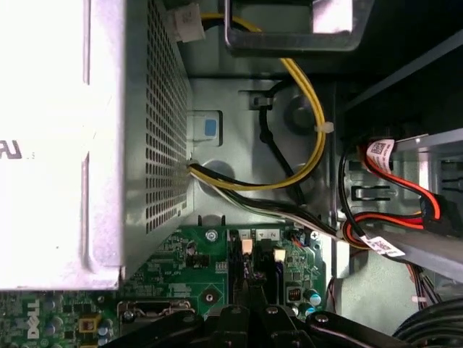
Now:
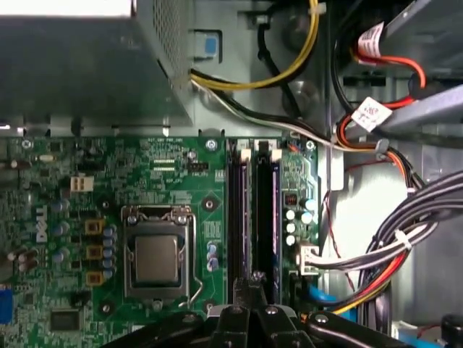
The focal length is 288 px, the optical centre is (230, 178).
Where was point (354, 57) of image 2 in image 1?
[361, 162]
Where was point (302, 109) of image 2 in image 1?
[306, 192]
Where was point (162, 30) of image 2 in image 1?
[157, 208]
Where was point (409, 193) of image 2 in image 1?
[420, 303]
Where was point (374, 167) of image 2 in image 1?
hidden
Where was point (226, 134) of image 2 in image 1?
[226, 221]
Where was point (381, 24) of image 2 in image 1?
[392, 141]
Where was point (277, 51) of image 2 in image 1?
[280, 131]
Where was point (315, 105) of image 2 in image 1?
[319, 190]
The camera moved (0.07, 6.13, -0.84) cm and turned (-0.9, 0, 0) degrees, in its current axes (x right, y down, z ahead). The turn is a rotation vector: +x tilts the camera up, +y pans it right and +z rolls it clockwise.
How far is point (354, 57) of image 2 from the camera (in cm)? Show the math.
In image 1: (361, 162)
Lens distortion: small
Without the rotation = (361, 162) rotated by (0.9, 0, 0) degrees = (361, 157)
Parallax in y = 157 − 57 = 100 px
Pixels from centre = 157 − 178 = -21 px
Depth = (focal length × move down − pixels from centre × move ahead) / parallax = (288 × 6.13 − (-21) × (-0.84)) / 100 = (1765.44 − 17.64) / 100 = 1747.8 / 100 = 17.5 cm
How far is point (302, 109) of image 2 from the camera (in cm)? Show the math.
In image 1: (306, 192)
Lens distortion: small
Without the rotation = (306, 192) rotated by (0.9, 0, 0) degrees = (306, 187)
Parallax in y = 187 − 109 = 78 px
Pixels from centre = 187 − 178 = 9 px
Depth = (focal length × move down − pixels from centre × move ahead) / parallax = (288 × 6.13 − 9 × (-0.84)) / 78 = (1765.44 − (-7.56)) / 78 = 1773 / 78 = 22.7 cm
